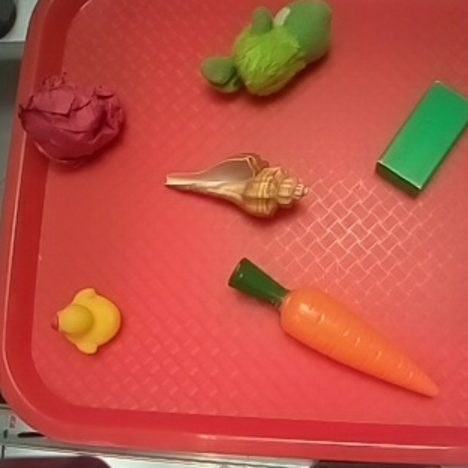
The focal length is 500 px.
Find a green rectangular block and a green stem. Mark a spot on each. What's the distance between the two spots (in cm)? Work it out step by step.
Green rectangular block: pixel (428, 135), depth ≈ 27.8 cm
Green stem: pixel (255, 282), depth ≈ 26.4 cm
Gap in the image plane ≈ 12.8 cm
Depth gap = 27.8 - 26.4 = 1.4 cm
Distance = sqrt(gap in the image plane^2 + depth gap^2) = sqrt(12.8^2 + 1.4^2) = 12.9 cm
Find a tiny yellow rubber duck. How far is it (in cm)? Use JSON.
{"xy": [87, 320], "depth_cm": 27.2}
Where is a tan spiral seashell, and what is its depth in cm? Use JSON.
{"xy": [243, 183], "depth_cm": 27.0}
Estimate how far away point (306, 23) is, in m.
0.27
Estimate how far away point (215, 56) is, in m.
0.30
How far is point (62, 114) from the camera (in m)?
0.26
